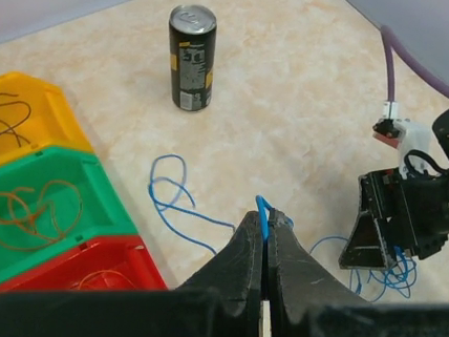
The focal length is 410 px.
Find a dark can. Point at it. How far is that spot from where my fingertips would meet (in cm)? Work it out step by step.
Where the fingertips would meet: pixel (267, 221), depth ≈ 14.9 cm
Dark can: pixel (192, 25), depth ≈ 48.0 cm
Forward = object depth - fingertip depth = 48.0 - 14.9 = 33.1 cm
Right of the fingertips ≈ -8.6 cm
Down from the fingertips ≈ -18.7 cm
Straight-line distance = √(forward² + right² + down²) = √(33.1² + (-8.6)² + (-18.7)²) = 39.0 cm
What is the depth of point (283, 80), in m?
0.658
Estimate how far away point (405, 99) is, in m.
0.682
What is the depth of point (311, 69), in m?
0.680
